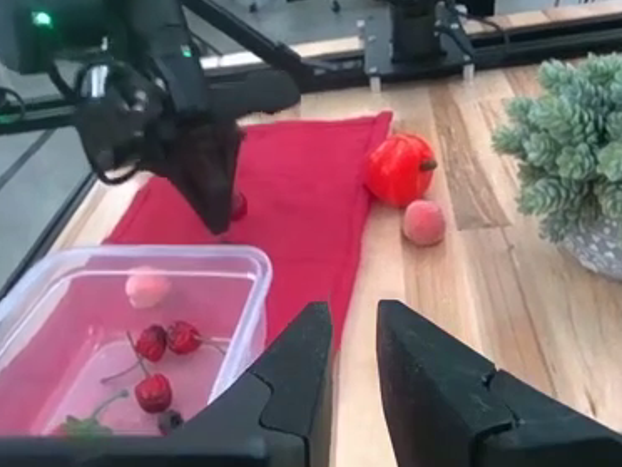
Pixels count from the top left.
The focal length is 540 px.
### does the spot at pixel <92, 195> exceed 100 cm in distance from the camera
No.

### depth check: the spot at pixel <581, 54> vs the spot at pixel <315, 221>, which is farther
The spot at pixel <581, 54>.

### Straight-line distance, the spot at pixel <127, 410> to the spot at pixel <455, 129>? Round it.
39 cm.

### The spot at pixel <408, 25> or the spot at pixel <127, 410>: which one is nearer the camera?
The spot at pixel <127, 410>.

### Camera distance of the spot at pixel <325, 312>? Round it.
10 cm.

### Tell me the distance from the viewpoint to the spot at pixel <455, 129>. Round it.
54 cm.

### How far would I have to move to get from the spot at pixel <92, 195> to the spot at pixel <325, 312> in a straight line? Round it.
52 cm.

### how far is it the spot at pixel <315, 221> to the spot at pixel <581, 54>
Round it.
40 cm.

